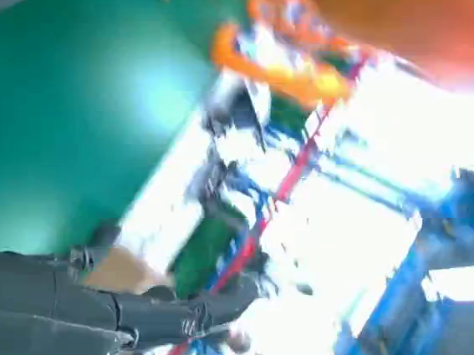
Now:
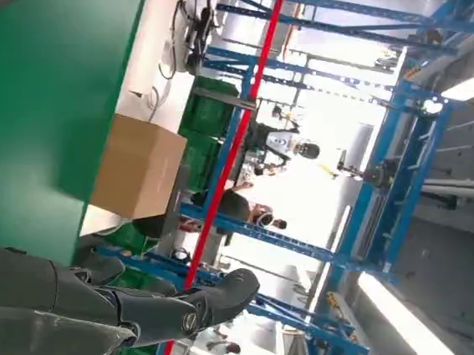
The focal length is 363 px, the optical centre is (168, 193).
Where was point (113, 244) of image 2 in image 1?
hidden
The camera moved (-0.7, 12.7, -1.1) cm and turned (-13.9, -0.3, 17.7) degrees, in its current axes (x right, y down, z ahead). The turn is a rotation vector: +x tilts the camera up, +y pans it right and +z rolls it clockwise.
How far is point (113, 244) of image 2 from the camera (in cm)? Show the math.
Match in image 1: hidden, so can't triangulate
Depth ≈ 249.2 cm
